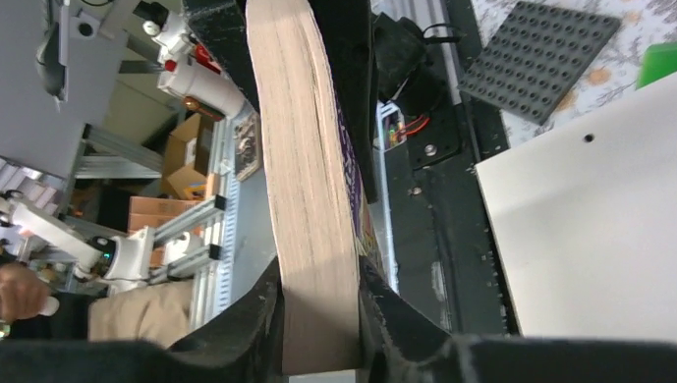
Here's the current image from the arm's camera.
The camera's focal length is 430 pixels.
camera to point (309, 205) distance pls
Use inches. 4.7 in
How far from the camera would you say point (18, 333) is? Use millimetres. 795 mm
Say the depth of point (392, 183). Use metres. 0.571 m
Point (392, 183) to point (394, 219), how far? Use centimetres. 5.3 cm
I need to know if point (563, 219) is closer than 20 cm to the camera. No
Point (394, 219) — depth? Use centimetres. 54.8 cm
